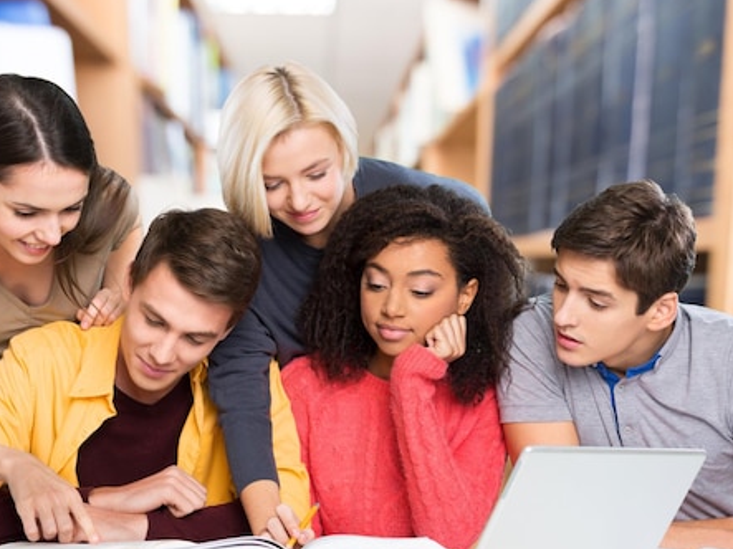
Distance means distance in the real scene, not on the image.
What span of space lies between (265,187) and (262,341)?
237mm

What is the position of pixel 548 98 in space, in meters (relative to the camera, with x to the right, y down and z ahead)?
(0.46, -0.45, 2.15)

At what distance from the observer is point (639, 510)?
31.4 inches

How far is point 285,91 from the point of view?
50.2 inches

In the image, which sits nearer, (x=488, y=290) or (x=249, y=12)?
(x=488, y=290)

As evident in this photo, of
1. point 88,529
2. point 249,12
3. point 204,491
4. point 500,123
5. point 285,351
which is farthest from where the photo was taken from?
point 249,12

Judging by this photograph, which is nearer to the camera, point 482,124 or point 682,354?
point 682,354

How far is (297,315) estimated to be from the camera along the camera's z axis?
4.35 ft

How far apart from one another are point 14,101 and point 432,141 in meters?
2.80

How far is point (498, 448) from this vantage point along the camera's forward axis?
4.10 feet

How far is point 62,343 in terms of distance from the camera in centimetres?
117

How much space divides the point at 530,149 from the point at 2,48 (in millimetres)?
1363

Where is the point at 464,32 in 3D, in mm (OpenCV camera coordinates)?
(364, -906, 3140)

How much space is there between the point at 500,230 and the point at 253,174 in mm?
383

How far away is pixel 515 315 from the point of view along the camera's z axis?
1265mm

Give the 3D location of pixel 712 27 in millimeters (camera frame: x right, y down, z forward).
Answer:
(546, -391, 1343)

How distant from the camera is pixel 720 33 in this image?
1316 mm

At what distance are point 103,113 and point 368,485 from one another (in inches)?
51.9

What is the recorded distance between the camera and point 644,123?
157cm

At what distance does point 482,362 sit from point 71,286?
645mm

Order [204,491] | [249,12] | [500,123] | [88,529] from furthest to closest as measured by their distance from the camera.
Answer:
[249,12] → [500,123] → [204,491] → [88,529]

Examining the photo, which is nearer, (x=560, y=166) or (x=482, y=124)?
(x=560, y=166)

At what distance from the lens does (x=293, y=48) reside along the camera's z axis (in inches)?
166
